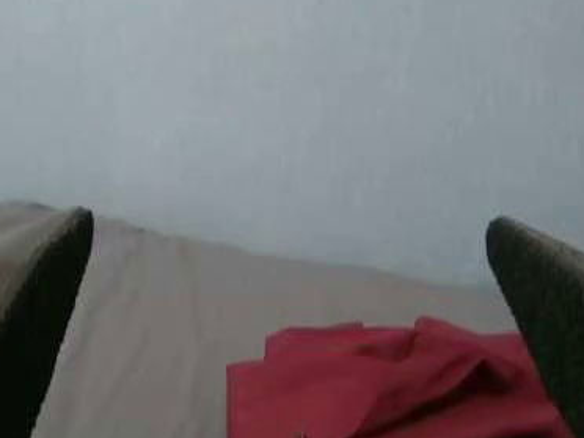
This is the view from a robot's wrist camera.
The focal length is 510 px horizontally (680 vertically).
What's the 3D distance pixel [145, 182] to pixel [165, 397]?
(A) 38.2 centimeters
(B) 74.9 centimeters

(A) 38.2 centimeters

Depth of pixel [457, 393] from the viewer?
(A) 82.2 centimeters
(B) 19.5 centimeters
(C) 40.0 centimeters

(C) 40.0 centimeters

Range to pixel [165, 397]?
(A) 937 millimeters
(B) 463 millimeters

(B) 463 millimeters

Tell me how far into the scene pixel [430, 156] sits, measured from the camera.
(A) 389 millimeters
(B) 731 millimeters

(B) 731 millimeters

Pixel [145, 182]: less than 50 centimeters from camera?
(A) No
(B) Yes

(A) No

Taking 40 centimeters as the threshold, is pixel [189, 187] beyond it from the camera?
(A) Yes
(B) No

(A) Yes

